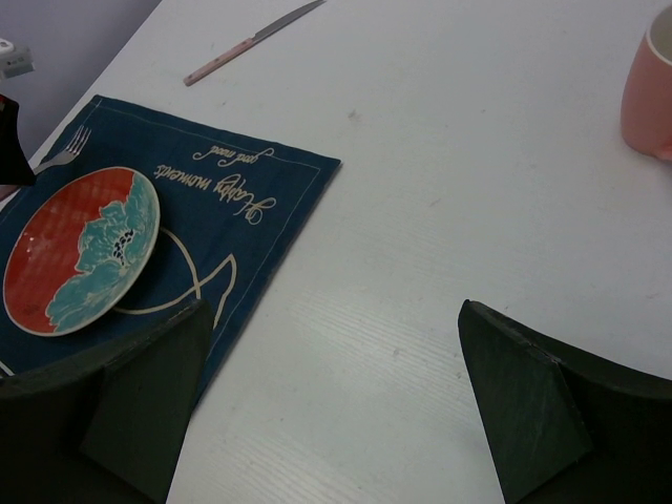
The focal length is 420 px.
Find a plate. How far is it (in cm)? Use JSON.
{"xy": [80, 252], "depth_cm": 49.3}
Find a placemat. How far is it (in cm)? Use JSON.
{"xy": [238, 194], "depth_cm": 46.8}
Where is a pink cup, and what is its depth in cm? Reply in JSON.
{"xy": [647, 97], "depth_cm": 30.9}
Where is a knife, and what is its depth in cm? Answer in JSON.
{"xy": [267, 32], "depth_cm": 59.0}
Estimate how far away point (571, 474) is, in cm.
7.7
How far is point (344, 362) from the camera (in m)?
0.355
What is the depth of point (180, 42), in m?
0.648
